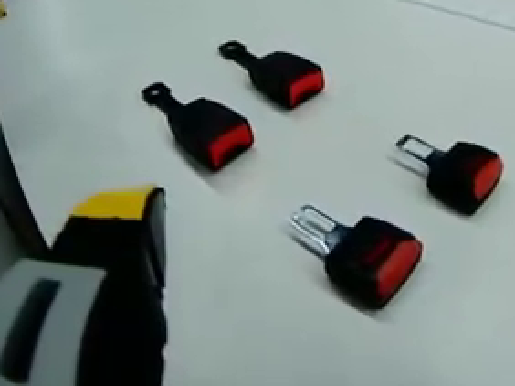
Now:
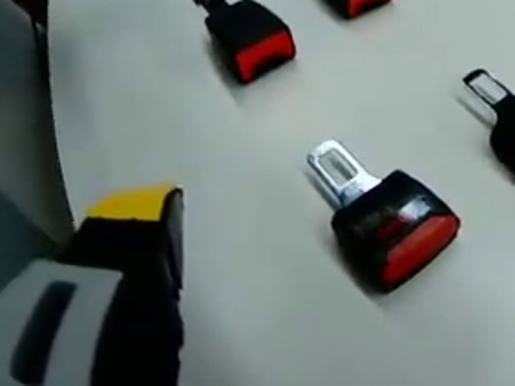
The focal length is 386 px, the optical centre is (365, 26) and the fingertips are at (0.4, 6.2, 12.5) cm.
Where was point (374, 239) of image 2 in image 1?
[364, 265]
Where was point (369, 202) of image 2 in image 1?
[351, 242]
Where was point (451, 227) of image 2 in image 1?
[417, 250]
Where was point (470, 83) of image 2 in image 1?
[401, 146]
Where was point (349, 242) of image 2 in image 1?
[342, 274]
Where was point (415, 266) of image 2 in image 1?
[398, 283]
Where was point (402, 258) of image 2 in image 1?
[388, 277]
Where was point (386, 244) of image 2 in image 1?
[374, 267]
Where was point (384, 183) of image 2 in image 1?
[357, 227]
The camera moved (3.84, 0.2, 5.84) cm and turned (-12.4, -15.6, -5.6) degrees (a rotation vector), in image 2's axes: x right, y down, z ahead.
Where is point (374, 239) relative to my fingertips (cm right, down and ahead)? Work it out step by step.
In image 1: (364, 265)
Lens distortion: too large to triangulate
Depth by eye ≈ 15.2 cm
Right of the camera ≈ 0.4 cm
Down from the camera ≈ 9.4 cm
From the fingertips = (right, down, depth) - fingertips = (0.4, 9.4, 15.2) - (0.4, 6.2, 12.5) = (0.0, 3.2, 2.7) cm
Between the fingers? no
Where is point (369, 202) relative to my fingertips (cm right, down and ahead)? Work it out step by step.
In image 1: (351, 242)
Lens distortion: too large to triangulate
Depth by eye ≈ 16.9 cm
Right of the camera ≈ 0.2 cm
Down from the camera ≈ 8.3 cm
From the fingertips = (right, down, depth) - fingertips = (0.2, 8.3, 16.9) - (0.4, 6.2, 12.5) = (-0.2, 2.1, 4.4) cm
Between the fingers? no
